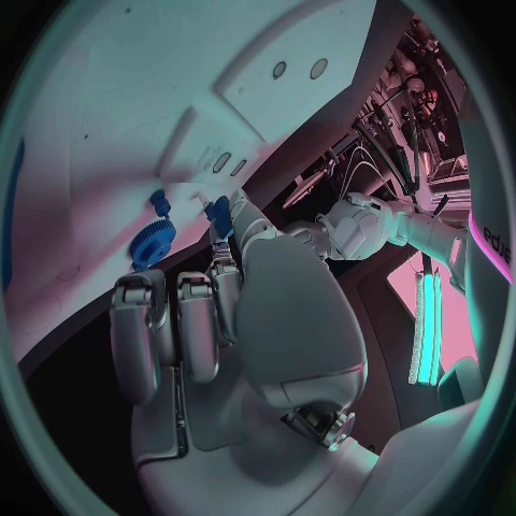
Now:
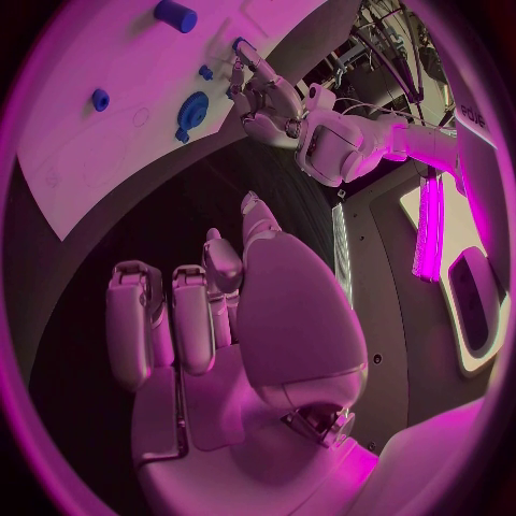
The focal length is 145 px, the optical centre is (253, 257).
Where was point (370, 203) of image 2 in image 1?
[357, 285]
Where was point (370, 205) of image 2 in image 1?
[357, 287]
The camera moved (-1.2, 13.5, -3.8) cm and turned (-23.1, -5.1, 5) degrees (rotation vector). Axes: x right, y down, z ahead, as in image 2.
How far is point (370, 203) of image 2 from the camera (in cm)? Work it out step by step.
Match in image 1: (357, 285)
Lens distortion: too large to triangulate
Depth by eye ≈ 199.9 cm
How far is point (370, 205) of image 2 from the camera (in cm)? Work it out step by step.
Match in image 1: (357, 287)
Lens distortion: too large to triangulate
Depth by eye ≈ 197.5 cm
